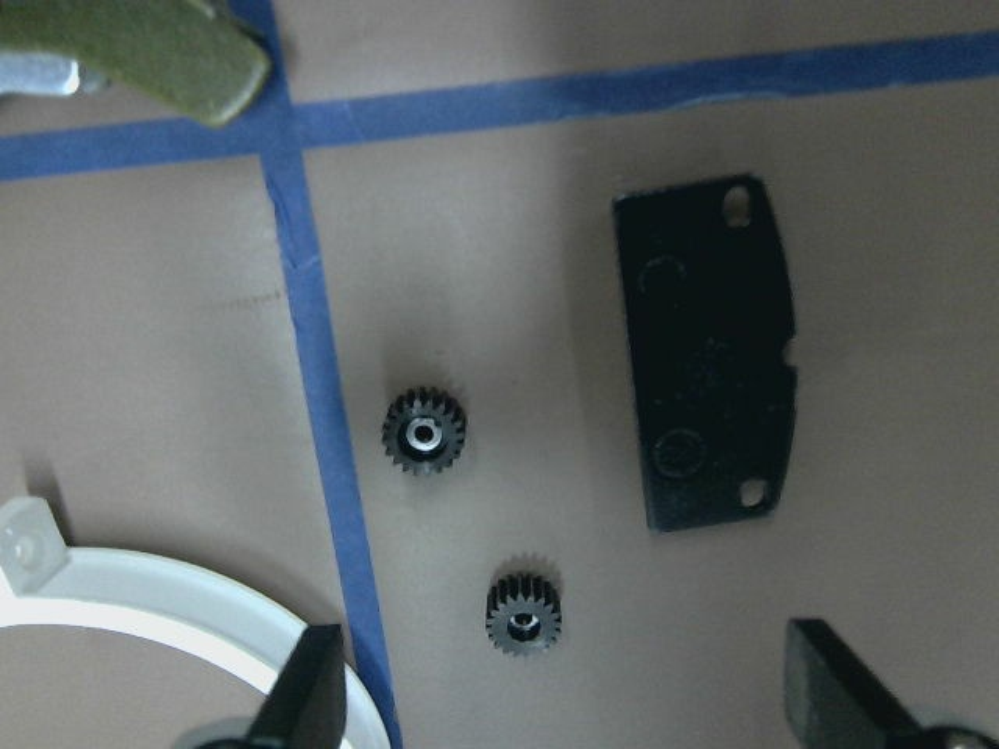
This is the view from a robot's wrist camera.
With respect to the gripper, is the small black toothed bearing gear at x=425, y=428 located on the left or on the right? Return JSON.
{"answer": "left"}
